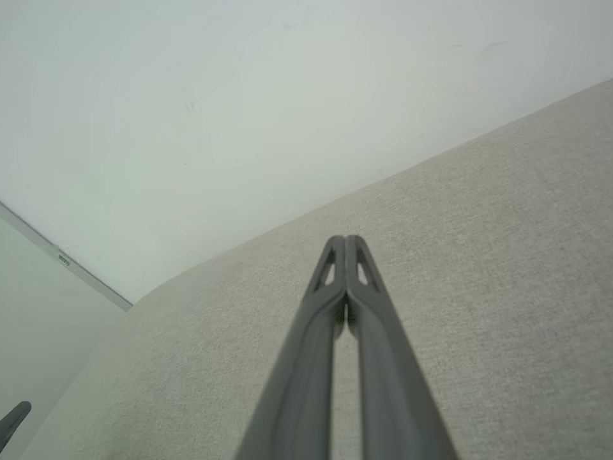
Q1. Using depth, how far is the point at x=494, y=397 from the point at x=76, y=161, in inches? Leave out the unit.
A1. 38.8

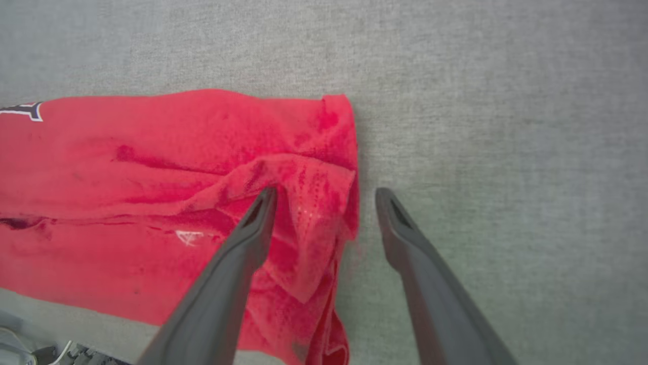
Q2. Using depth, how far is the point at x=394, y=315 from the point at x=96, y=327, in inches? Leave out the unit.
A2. 8.4

